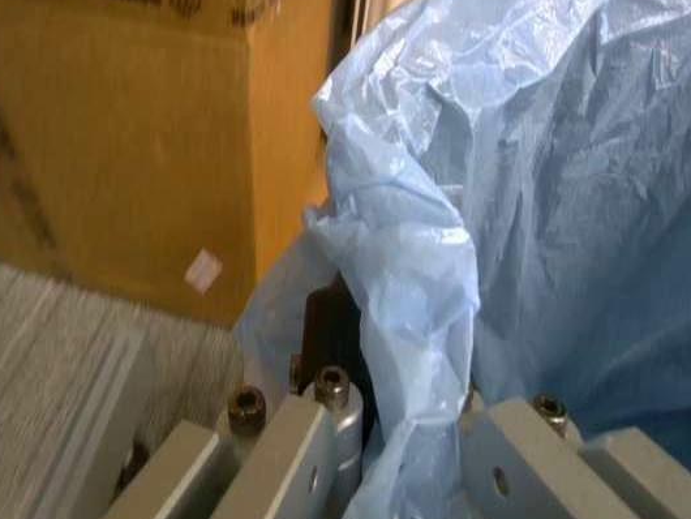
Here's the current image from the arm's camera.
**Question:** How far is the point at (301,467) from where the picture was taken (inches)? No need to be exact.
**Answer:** 3 inches.

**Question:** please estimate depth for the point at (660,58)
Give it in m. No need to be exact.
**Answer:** Approximately 0.15 meters.

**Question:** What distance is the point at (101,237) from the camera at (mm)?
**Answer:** I'd say 499 millimeters.

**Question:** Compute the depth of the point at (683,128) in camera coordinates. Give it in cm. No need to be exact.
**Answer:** 16 centimeters.

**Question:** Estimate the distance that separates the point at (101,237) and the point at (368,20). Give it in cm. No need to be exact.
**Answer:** It's about 44 centimeters.

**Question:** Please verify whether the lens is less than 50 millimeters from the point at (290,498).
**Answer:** No

